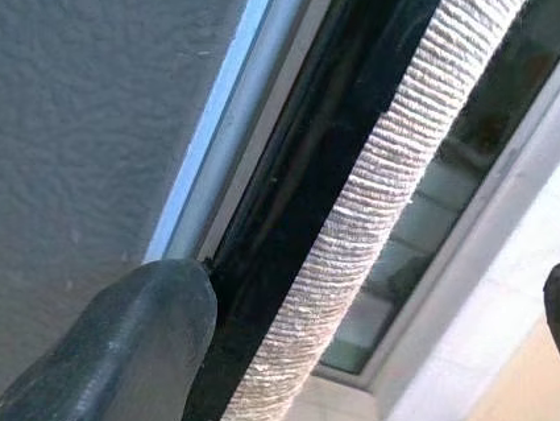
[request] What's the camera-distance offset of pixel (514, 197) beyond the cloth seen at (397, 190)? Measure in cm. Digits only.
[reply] 86.3
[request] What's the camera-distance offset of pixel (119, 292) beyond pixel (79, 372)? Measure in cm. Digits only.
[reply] 2.1
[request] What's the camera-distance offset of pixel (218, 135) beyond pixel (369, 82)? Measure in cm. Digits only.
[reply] 2.6
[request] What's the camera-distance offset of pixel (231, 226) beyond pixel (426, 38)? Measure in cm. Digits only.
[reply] 2.1
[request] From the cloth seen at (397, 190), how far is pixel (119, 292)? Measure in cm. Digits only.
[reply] 5.0
